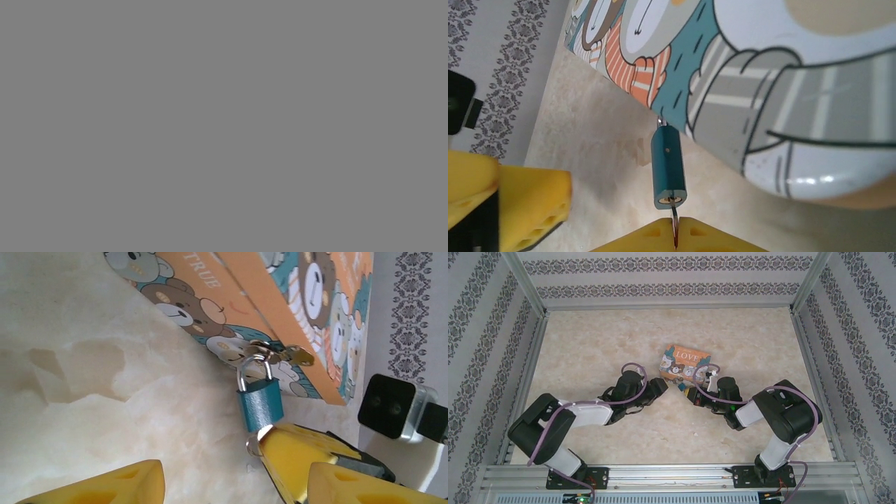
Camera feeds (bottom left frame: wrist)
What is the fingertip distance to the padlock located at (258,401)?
0.068 m
